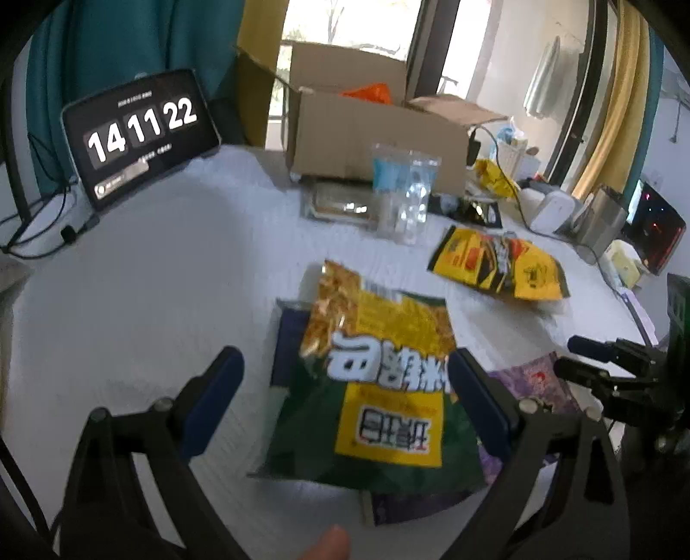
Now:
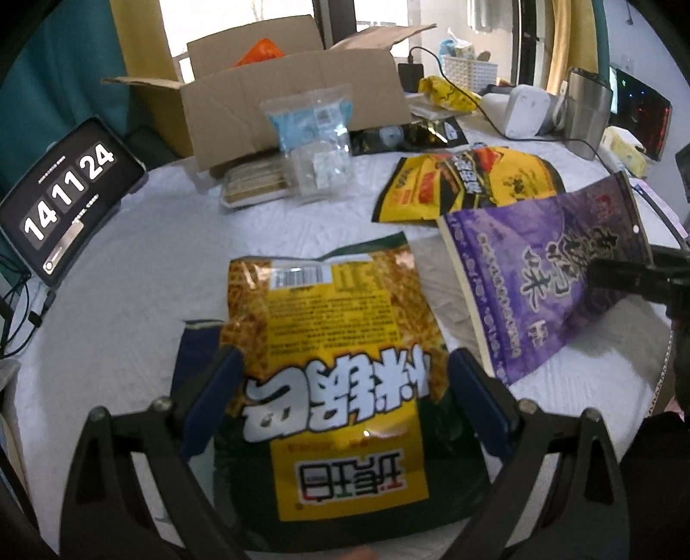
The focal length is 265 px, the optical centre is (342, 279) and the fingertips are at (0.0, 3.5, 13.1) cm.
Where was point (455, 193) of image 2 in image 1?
[490, 269]
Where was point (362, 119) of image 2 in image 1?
[438, 186]
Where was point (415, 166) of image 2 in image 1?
[463, 238]
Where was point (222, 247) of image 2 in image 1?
[306, 246]
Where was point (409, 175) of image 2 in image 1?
[459, 244]
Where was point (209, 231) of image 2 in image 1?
[293, 228]
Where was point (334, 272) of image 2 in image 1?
[403, 299]
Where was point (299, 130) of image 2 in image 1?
[394, 179]
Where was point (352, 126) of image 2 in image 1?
[432, 190]
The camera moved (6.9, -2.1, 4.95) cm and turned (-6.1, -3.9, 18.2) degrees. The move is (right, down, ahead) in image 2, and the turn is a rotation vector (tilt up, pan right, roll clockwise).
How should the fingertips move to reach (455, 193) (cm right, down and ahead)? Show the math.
Same point in image 1: (490, 269)
Lens distortion: too large to triangulate
Depth by eye: about 18.0 cm
Right of the camera: about 8.5 cm
Down from the camera: about -6.5 cm
From the fingertips = (right, down, depth) - fingertips = (8.5, -6.5, 18.0) - (0.0, 3.5, 13.1) = (8.5, -10.0, 4.9) cm
Is that point where the fingertips would close? no
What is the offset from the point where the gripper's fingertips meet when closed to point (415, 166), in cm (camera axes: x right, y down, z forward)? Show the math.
Same point in image 1: (463, 238)
Lens distortion: too large to triangulate
Depth by eye: about 22.6 cm
Right of the camera: about 6.8 cm
Down from the camera: about -10.5 cm
From the fingertips = (right, down, depth) - fingertips = (6.8, -10.5, 22.6) - (0.0, 3.5, 13.1) = (6.8, -14.0, 9.5) cm
Is that point where the fingertips would close? no
